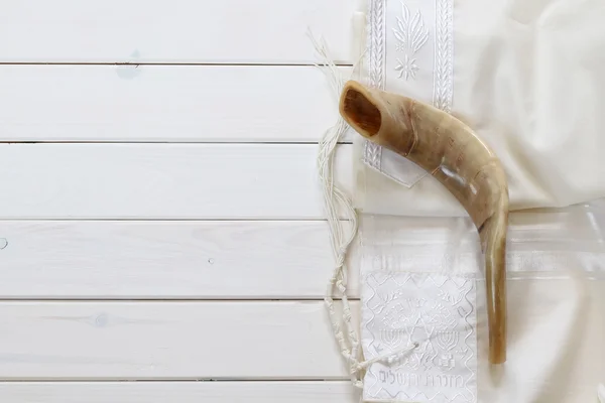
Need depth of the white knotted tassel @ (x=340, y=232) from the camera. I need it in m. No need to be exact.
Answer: 0.90
